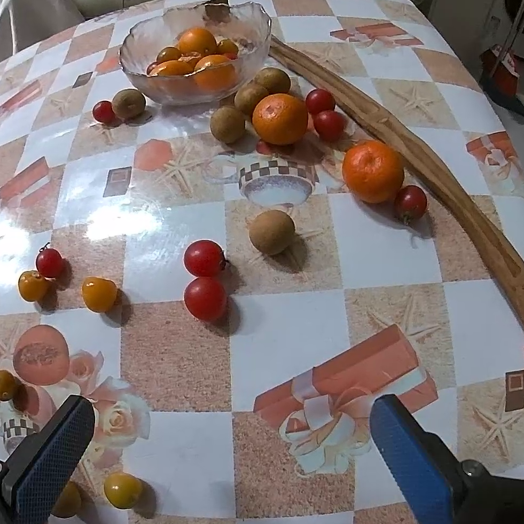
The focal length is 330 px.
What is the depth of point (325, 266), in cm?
18.4
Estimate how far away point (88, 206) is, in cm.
21.7
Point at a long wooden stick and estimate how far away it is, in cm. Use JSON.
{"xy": [442, 175], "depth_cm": 17.5}
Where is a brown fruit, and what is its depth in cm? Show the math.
Position in the image: (272, 231)
Edge pixels: (254, 247), (290, 216)
Size in pixels = √((290 - 254)² + (247 - 216)²) = 48 px
Physical size ≈ 2.6 cm
Depth = focal length · physical size / size in pixels = 330 · 2.6 / 48 = 17.9 cm
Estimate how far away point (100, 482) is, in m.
0.17
